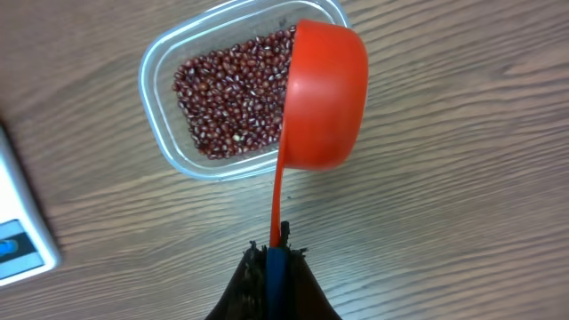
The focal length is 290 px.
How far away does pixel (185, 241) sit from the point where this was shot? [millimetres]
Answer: 299
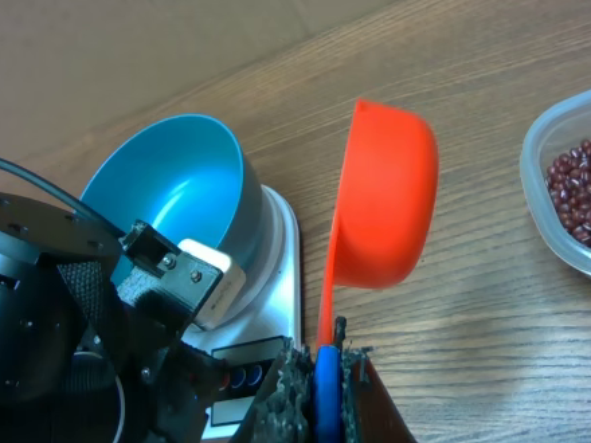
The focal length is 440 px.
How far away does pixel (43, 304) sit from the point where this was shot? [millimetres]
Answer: 159
